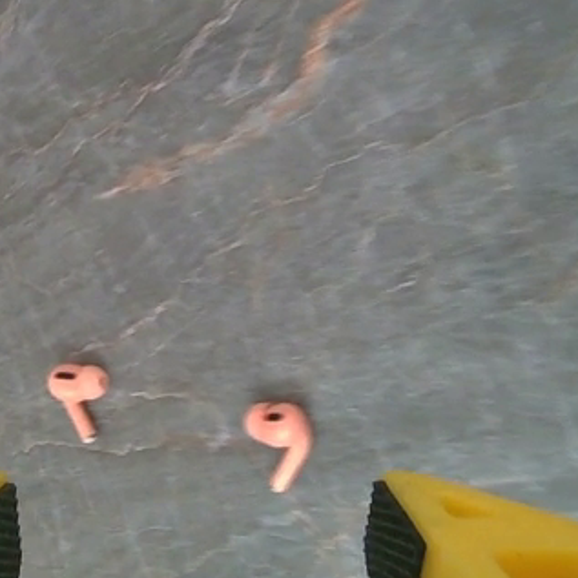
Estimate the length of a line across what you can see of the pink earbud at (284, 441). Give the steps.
Physical size ≈ 2.7 cm
Opposite edges: (266, 403), (298, 472)
Apparent size = sqrt((298 - 266)^2 + (472 - 403)^2) = 76 px
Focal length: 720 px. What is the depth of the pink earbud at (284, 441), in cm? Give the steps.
Depth = focal length * physical size / apparent size = 720 * 2.7 / 76 = 25.6 cm
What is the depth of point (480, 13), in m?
0.215
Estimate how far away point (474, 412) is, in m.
0.223
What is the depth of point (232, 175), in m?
0.255
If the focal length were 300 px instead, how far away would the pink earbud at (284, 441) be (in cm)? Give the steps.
Depth = focal length * physical size / apparent size = 300 * 2.7 / 76 = 10.7 cm
